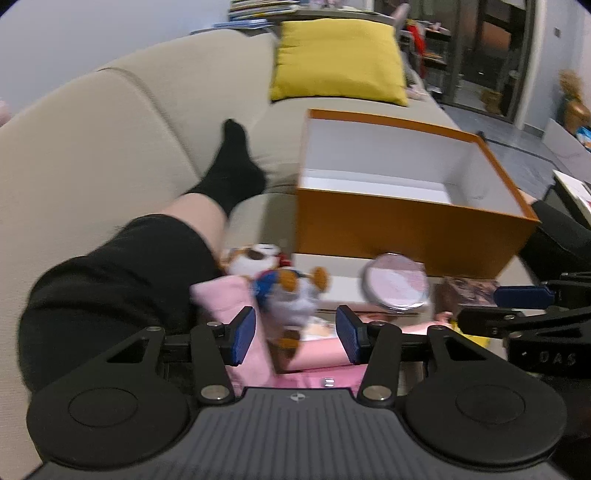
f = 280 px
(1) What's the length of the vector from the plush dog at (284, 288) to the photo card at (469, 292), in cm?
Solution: 21.6 cm
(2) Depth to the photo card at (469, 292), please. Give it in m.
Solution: 0.269 m
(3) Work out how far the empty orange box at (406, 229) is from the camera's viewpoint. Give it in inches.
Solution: 10.4 in
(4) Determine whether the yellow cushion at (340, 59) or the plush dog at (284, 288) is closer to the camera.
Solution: the plush dog
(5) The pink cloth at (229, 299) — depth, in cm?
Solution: 18.9 cm
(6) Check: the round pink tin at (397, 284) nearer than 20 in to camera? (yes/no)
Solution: yes
